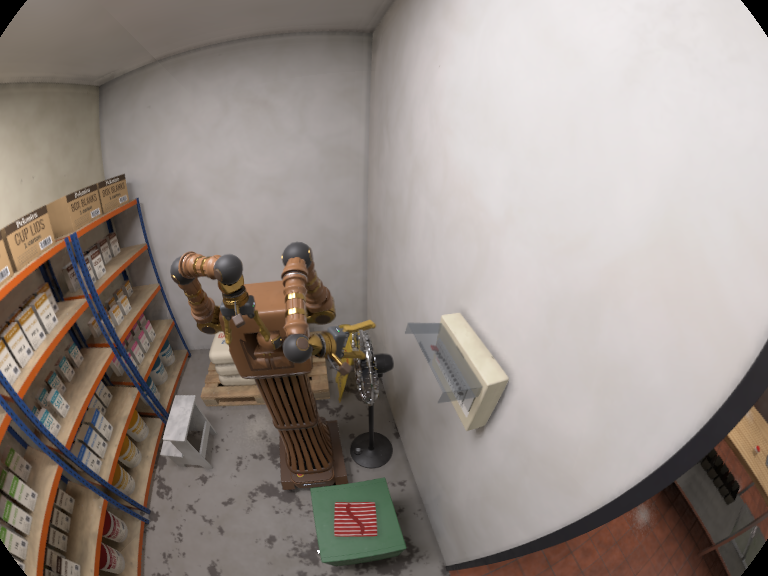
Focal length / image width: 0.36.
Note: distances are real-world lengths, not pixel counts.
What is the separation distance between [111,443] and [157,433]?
57.7 cm

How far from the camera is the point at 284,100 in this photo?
5.661ft

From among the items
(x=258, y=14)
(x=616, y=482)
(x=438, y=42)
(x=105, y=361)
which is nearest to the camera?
(x=616, y=482)

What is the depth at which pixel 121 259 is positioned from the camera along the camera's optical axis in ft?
5.068

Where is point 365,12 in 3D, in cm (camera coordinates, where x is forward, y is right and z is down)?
(119.0, -12.4, -184.2)

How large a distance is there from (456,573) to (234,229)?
3.101 m

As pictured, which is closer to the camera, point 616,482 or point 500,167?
point 616,482

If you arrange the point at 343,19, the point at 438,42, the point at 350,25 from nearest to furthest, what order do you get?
the point at 438,42 → the point at 343,19 → the point at 350,25

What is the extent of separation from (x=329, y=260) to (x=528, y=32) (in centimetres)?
234.1

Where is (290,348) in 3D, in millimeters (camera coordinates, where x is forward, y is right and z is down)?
(600, -214, 139)

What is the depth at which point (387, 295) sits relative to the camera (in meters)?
1.960

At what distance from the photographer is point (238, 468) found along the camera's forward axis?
5.206 ft

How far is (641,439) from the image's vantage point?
266 mm

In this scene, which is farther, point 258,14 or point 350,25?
point 350,25

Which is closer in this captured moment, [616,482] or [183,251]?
[616,482]

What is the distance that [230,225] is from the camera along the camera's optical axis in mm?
2121

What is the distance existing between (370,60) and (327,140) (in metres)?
0.784

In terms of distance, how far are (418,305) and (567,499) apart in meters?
1.053

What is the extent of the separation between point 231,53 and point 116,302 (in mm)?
2322

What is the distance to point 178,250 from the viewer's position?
2.073 m

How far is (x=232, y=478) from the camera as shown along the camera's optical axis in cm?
150.2

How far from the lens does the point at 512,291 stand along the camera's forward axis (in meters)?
0.640

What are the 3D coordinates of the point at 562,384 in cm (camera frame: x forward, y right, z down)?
(47.5, 37.7, 20.4)
